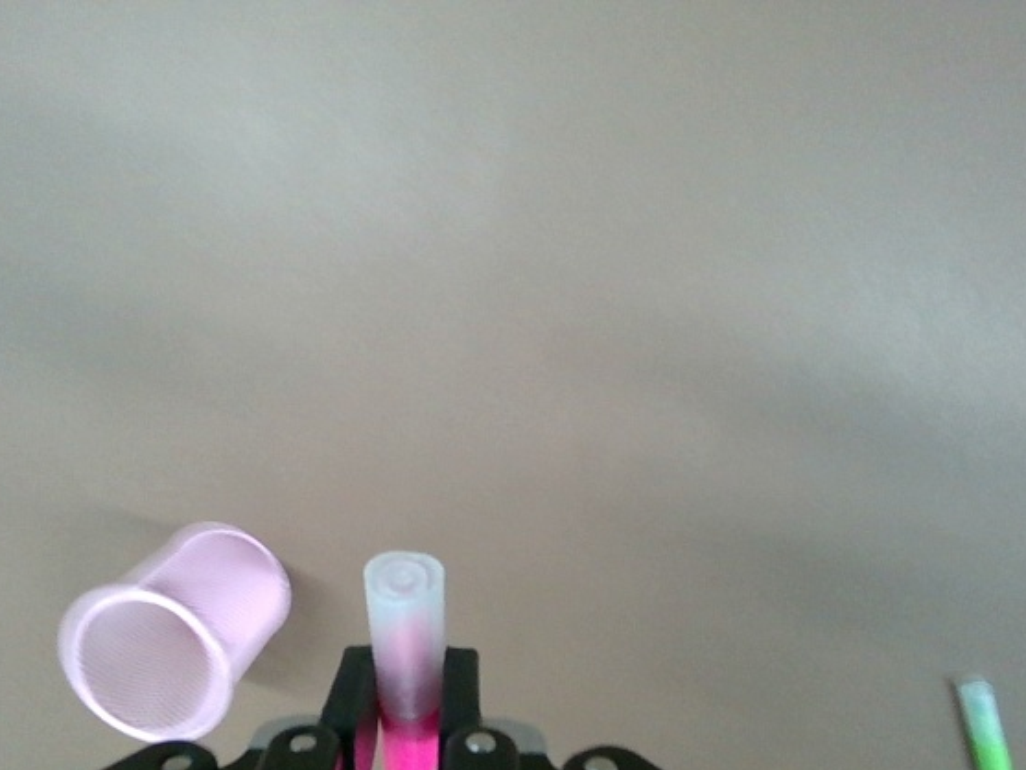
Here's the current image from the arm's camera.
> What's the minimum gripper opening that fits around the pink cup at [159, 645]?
Somewhere near 84 mm.
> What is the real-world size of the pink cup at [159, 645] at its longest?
Estimated 129 mm.
